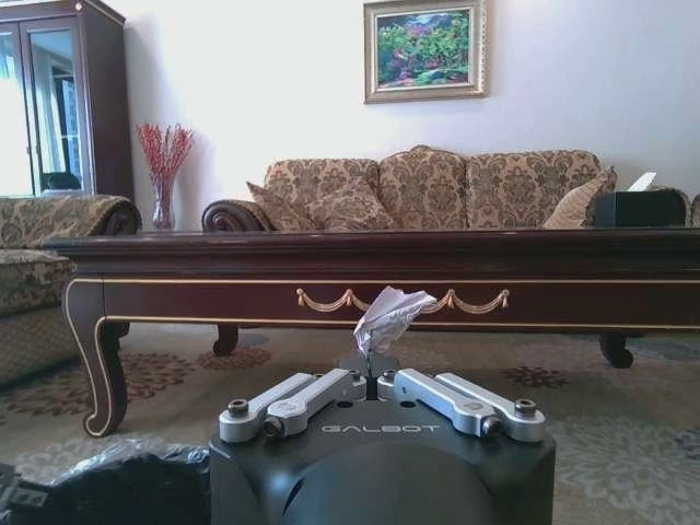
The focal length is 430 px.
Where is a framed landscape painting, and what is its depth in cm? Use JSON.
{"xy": [423, 46], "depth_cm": 283.8}
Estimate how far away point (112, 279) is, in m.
1.04
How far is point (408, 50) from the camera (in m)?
2.86
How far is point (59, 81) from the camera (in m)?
2.94
